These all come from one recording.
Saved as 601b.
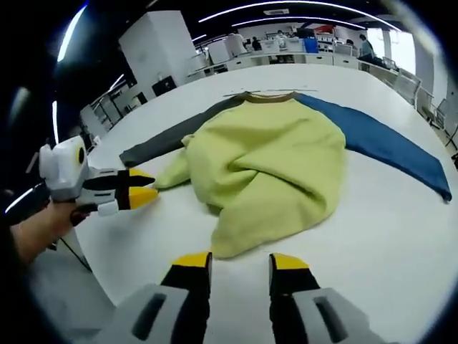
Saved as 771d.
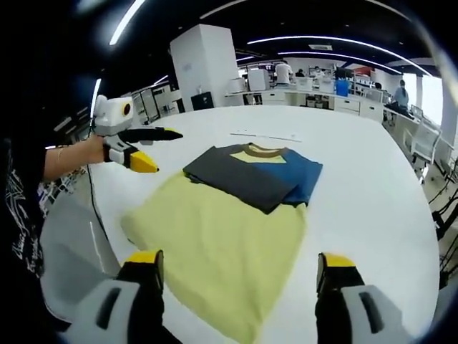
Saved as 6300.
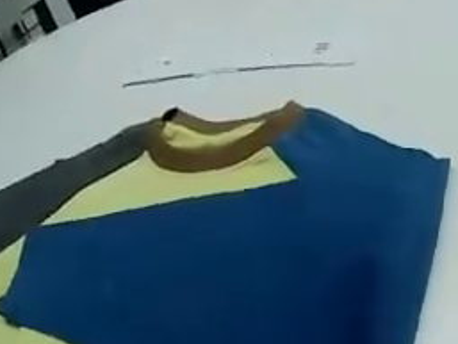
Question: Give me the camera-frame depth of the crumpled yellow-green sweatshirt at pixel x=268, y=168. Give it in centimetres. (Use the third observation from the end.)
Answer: 15.7 centimeters

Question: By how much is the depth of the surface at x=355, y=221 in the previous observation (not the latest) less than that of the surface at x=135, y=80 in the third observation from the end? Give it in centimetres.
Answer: 182.5 centimeters

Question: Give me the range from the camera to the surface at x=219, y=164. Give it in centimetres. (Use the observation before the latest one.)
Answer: 40.5 centimeters

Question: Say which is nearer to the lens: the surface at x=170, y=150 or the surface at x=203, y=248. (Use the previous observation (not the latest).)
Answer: the surface at x=203, y=248

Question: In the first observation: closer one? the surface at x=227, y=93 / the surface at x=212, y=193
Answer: the surface at x=212, y=193

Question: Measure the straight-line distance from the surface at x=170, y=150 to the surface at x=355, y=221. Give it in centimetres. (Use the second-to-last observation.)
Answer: 67.3 centimeters

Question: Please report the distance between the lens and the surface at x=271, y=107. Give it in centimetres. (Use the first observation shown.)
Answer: 28.2 centimeters

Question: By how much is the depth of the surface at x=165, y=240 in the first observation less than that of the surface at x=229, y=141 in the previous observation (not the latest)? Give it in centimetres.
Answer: 38.3 centimeters

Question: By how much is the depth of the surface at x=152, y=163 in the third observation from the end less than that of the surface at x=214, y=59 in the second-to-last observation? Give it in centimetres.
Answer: 188.1 centimeters

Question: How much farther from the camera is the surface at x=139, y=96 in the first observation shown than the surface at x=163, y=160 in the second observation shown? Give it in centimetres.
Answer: 187.3 centimeters

